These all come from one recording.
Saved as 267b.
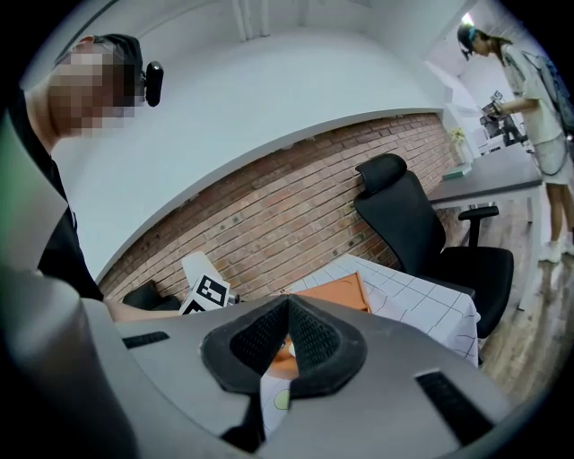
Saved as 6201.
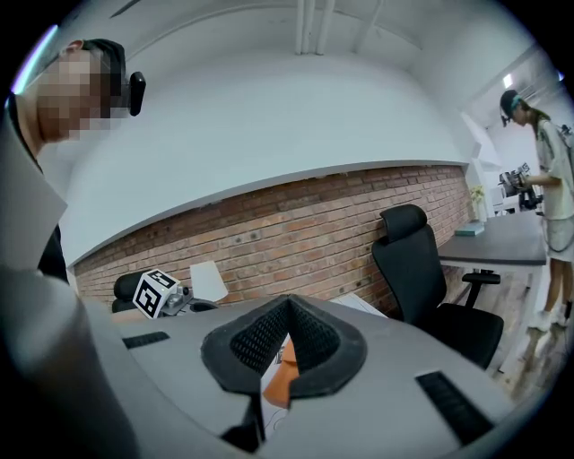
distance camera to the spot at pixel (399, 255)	601 mm
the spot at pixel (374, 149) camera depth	648 mm
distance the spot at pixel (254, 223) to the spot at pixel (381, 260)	692 mm
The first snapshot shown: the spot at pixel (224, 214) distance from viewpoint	699 mm
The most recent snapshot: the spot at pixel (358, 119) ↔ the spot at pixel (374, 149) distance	237 mm
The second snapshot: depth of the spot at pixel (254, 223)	713 mm
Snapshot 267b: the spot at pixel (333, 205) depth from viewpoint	731 mm
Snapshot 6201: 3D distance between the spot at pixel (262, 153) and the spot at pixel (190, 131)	527 mm
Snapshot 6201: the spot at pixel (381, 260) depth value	601 mm
